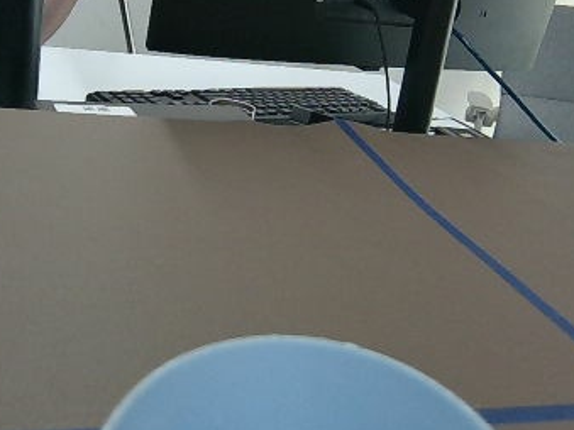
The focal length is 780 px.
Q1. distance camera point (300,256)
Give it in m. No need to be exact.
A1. Point (300,256) sits about 0.46 m away.

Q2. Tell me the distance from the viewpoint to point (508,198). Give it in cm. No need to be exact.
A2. The camera is 62 cm from point (508,198).

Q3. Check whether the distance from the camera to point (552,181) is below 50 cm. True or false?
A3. false

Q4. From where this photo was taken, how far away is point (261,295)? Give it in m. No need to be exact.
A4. It's 0.41 m away.

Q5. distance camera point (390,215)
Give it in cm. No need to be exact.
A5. About 55 cm from the camera.

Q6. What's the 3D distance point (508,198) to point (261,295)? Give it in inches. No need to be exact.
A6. That's roughly 11 in.

